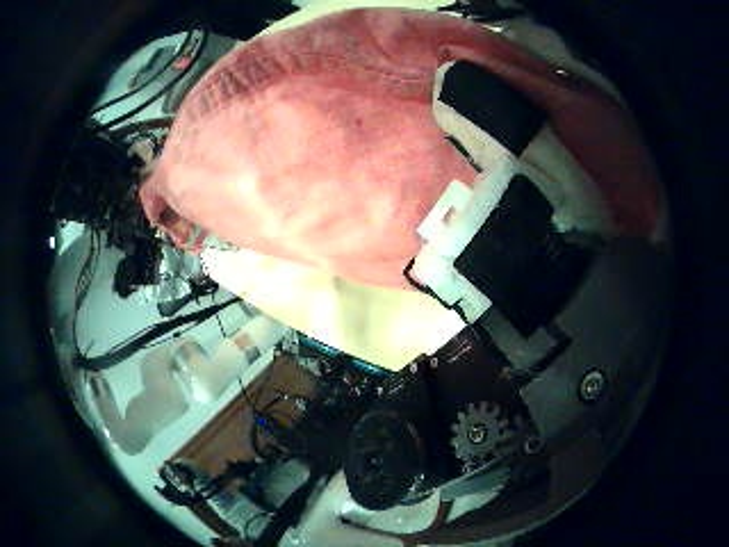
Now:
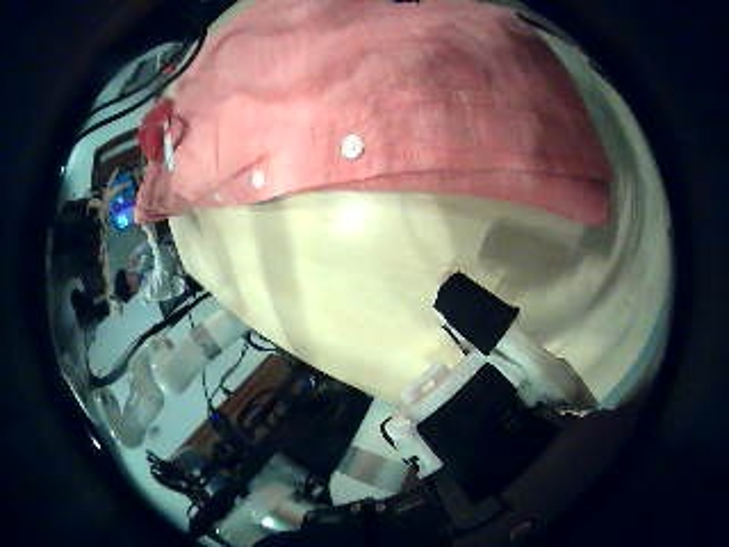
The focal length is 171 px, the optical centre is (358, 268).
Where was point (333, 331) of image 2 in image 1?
[411, 327]
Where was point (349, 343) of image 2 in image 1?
[421, 334]
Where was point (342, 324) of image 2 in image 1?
[422, 321]
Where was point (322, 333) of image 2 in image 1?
[399, 330]
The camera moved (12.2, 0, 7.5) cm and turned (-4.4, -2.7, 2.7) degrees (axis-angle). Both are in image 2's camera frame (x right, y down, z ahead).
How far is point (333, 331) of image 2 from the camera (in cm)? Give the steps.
In image 1: (411, 327)
Lens distortion: small
With the camera's turn undone = (411, 327) rotated by (4.4, 2.7, -2.7) degrees = (421, 311)
Shift in x = 421 − 333 = 88 px
Pixels from centre = 421 − 358 = 63 px
Depth = (focal length × move right − pixels from centre × move ahead) ÷ shift = (171 × 12.2 − 63 × 7.5) ÷ 88 = (2086.2 − 472.5) ÷ 88 = 1613.7 ÷ 88 = 18.3 cm
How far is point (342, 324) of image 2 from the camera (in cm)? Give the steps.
In image 1: (422, 321)
Lens distortion: small
With the camera's turn undone = (422, 321) rotated by (4.4, 2.7, -2.7) degrees = (432, 305)
Shift in x = 432 − 342 = 90 px
Pixels from centre = 432 − 358 = 74 px
Depth = (focal length × move right − pixels from centre × move ahead) ÷ shift = (171 × 12.2 − 74 × 7.5) ÷ 90 = (2086.2 − 555) ÷ 90 = 1531.2 ÷ 90 = 17.0 cm
